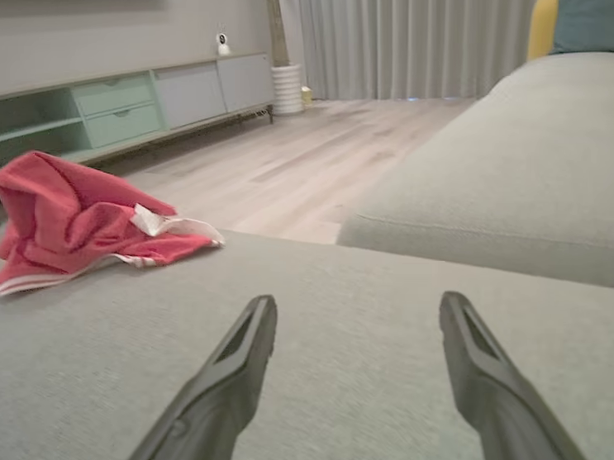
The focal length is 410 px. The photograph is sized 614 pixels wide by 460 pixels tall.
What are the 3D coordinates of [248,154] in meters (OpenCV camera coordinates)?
(-0.327, -0.427, 2.429)

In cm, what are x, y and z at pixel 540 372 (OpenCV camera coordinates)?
(12.4, 7.5, 19.7)

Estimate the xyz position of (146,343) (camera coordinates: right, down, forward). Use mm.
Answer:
(-108, 77, 282)

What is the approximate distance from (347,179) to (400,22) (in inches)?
92.39

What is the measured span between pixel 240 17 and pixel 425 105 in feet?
5.091

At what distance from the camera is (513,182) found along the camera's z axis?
513 mm

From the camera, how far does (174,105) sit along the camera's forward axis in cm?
250.2

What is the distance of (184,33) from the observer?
2913 mm

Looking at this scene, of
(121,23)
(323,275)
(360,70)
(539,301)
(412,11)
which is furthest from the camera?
(360,70)

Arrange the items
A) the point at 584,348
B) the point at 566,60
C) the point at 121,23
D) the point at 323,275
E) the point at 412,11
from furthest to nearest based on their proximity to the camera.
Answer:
the point at 412,11 → the point at 121,23 → the point at 566,60 → the point at 323,275 → the point at 584,348

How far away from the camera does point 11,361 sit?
0.294 m

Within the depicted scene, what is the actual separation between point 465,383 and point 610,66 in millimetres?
1901

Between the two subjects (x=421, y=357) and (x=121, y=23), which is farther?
(x=121, y=23)

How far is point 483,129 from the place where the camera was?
2.504 ft

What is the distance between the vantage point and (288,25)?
368.1cm

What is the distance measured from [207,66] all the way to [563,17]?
202.4 centimetres

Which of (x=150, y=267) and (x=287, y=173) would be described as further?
(x=287, y=173)

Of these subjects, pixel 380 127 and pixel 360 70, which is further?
pixel 360 70

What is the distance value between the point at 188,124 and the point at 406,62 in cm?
200.0

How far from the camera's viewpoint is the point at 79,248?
40.0 centimetres

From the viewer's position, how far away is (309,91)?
3938 mm

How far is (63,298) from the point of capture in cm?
37.3

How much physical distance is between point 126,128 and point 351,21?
7.620ft
